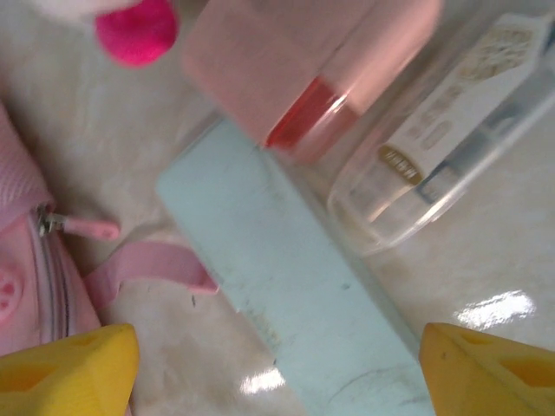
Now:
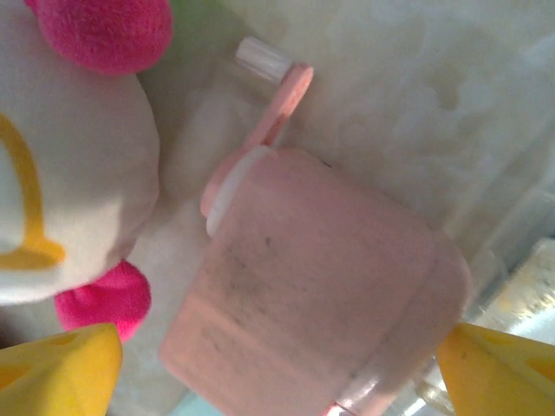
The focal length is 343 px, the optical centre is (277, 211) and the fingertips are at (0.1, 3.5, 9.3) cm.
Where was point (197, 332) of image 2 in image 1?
[219, 22]
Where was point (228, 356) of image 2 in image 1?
[241, 39]
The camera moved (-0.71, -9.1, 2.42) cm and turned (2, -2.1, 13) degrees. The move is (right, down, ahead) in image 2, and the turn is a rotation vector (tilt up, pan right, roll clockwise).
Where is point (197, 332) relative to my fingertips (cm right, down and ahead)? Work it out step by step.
In image 1: (219, 22)
Lens distortion: small
Corrected for the turn = (219, 22) rotated by (-2, 2.1, -13) degrees = (194, 54)
Shift in y = 54 - 332 = -278 px
Pixels from centre = 54 - 211 = -157 px
Depth = (focal length * move down - pixels from centre * move ahead) / shift = (343 * (-9.1) - (-157) * 2.42) / (-278) = (-3121.3 - (-379.94)) / (-278) = -2741.36 / (-278) = 9.9 cm
Right of the camera = (x - centre x) * depth / focal length = (197 - 277) * 9.9 / 343 = -2.3 cm
Down from the camera = (y - centre y) * depth / focal length = (332 - 211) * 9.9 / 343 = 3.5 cm
Offset = (right, down, depth) - fingertips = (-2.3, 3.5, 9.9) - (0.1, 3.5, 9.3) = (-2.4, 0.0, 0.6) cm
Between the fingers? maybe
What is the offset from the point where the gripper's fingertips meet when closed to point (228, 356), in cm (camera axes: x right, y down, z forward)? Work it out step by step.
In image 1: (241, 39)
Lens distortion: small
Corrected for the turn = (241, 39) rotated by (-2, 2.1, -13) degrees = (218, 65)
Shift in y = 65 - 356 = -291 px
Pixels from centre = 65 - 211 = -146 px
Depth = (focal length * move down - pixels from centre * move ahead) / shift = (343 * (-9.1) - (-146) * 2.42) / (-291) = (-3121.3 - (-353.32)) / (-291) = -2767.98 / (-291) = 9.5 cm
Right of the camera = (x - centre x) * depth / focal length = (228 - 277) * 9.5 / 343 = -1.4 cm
Down from the camera = (y - centre y) * depth / focal length = (356 - 211) * 9.5 / 343 = 4.0 cm
Offset = (right, down, depth) - fingertips = (-1.4, 4.0, 9.5) - (0.1, 3.5, 9.3) = (-1.5, 0.5, 0.2) cm
Between the fingers? yes
